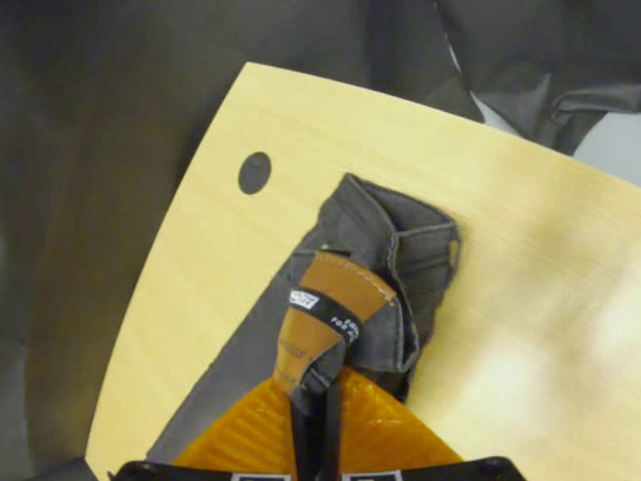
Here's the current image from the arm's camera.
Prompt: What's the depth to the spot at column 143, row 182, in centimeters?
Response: 47.9 centimeters or so.

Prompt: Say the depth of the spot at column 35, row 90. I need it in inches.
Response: I'd say 12.0 inches.

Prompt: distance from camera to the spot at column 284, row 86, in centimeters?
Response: It's 43.8 centimeters away.

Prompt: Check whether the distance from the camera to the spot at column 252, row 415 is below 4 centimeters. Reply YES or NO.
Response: NO

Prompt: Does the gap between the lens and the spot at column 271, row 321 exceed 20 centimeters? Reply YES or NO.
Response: YES

